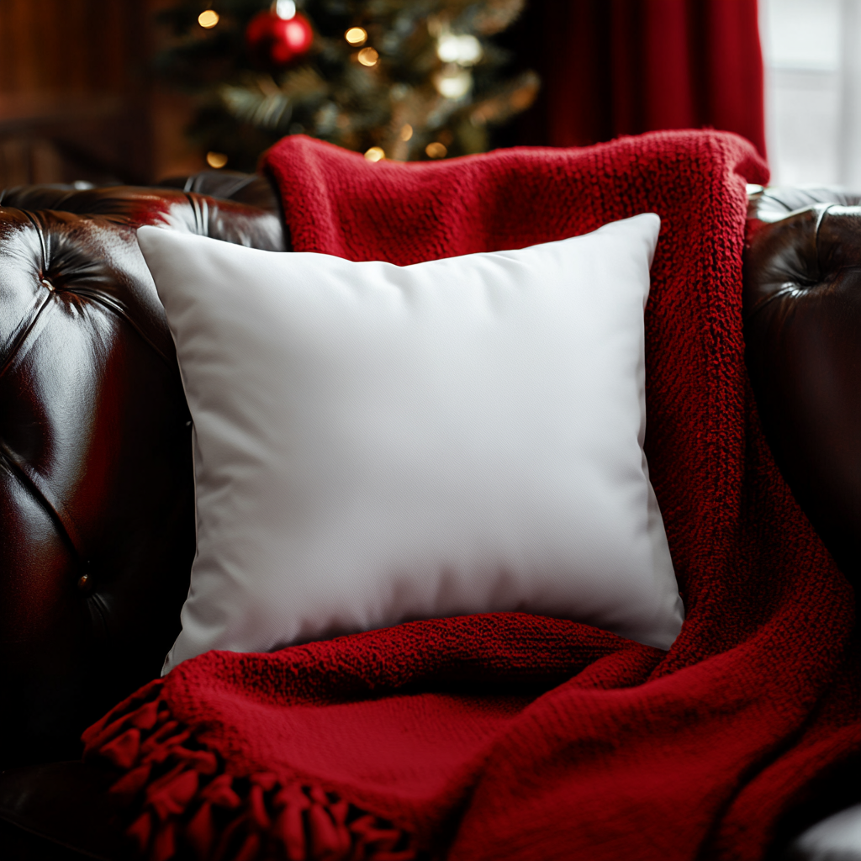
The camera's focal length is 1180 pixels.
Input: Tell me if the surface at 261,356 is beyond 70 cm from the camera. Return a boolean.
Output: True
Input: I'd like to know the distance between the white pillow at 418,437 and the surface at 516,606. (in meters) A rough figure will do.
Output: 0.18 m.
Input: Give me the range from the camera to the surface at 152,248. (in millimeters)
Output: 1090 mm.
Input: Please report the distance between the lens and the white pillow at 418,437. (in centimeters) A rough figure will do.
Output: 104 cm.
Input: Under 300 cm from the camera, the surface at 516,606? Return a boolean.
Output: True
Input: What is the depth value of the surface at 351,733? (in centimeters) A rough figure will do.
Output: 99 cm.
